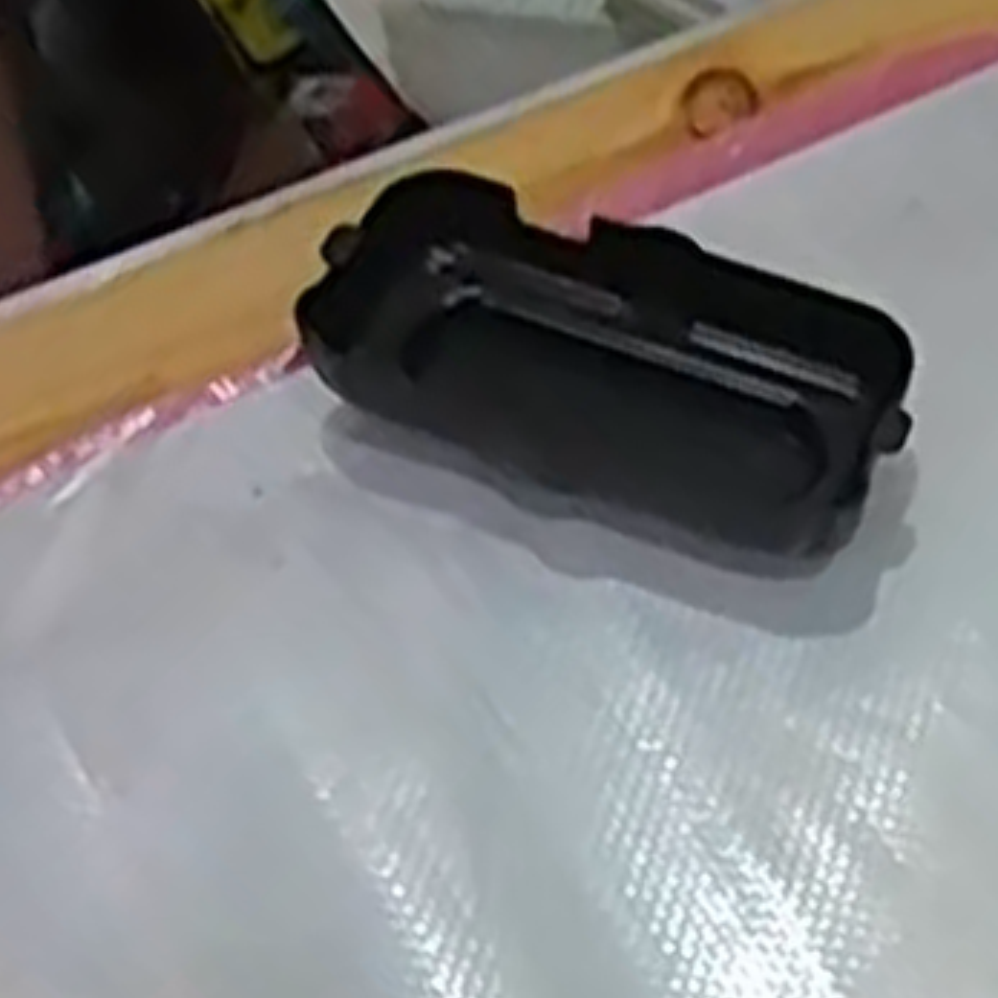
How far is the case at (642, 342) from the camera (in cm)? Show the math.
Edge pixels: (325, 240), (896, 455)
Actual size ≈ 11.6 cm
Apparent size = sqrt((896 - 325)^2 + (455 - 240)^2) = 610 px
Focal length ≈ 2040 px
Depth = focal length * actual size / apparent size = 2040 * 11.6 / 610 = 38.8 cm
